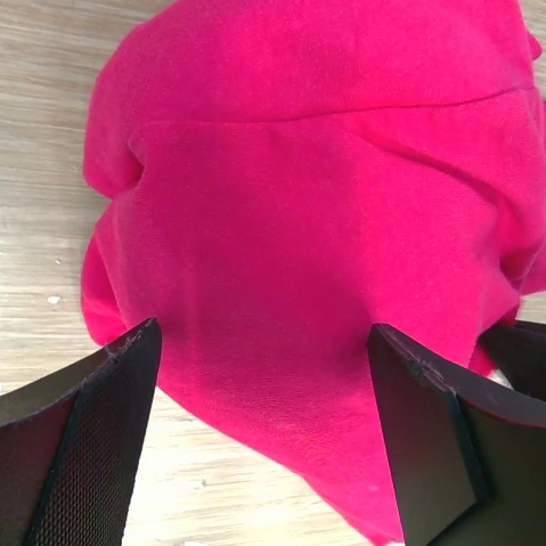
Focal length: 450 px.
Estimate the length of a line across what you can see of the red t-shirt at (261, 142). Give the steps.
Physical span ≈ 18.8 cm
Edge pixels: (122, 44), (506, 316)
Span in pixels = √((506 − 122)² + (316 − 44)²) = 471 px
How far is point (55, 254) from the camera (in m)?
0.193
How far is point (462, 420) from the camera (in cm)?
7.9
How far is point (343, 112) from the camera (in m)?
0.144
